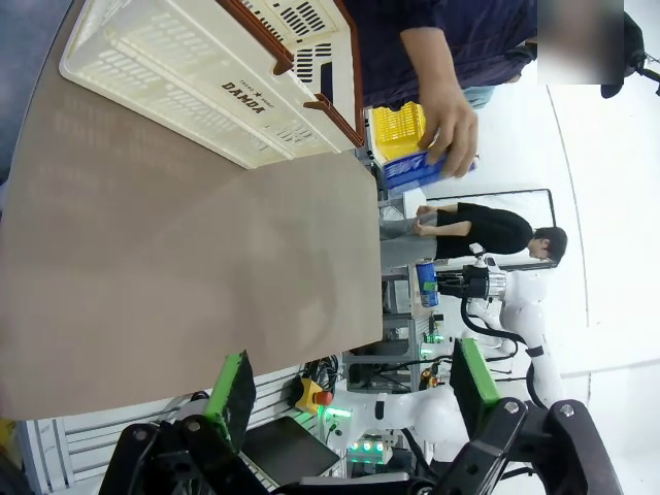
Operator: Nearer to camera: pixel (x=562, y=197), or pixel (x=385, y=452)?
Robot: Depth-wise, of pixel (x=562, y=197) and pixel (x=385, y=452), the nearer is pixel (x=385, y=452).
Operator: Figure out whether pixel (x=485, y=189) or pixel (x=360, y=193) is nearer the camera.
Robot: Between pixel (x=360, y=193) and pixel (x=485, y=189), the one that comes first in depth is pixel (x=360, y=193).
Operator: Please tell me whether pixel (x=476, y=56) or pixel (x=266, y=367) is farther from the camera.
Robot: Comparing pixel (x=266, y=367) and pixel (x=476, y=56), the more distant object is pixel (x=476, y=56).
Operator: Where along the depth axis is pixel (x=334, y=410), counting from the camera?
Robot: The distance from the camera to pixel (x=334, y=410) is 42.4 in.
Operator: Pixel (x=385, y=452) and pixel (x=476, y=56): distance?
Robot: Straight-line distance, pixel (x=385, y=452) to pixel (x=476, y=56): 108.2 in.
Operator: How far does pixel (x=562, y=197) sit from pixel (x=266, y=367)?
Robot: In the real scene, pixel (x=266, y=367) and pixel (x=562, y=197) are separated by 188.0 in, point to point.
